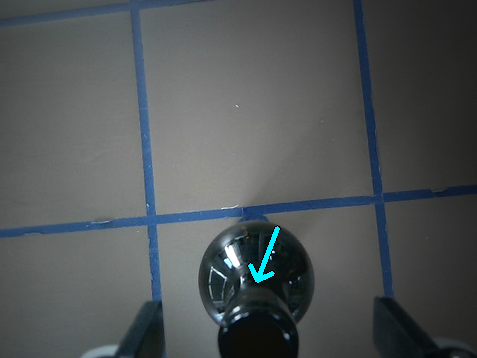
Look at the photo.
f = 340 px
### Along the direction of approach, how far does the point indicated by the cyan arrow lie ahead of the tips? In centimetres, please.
1.8

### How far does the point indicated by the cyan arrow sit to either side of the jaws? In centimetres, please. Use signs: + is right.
-0.3

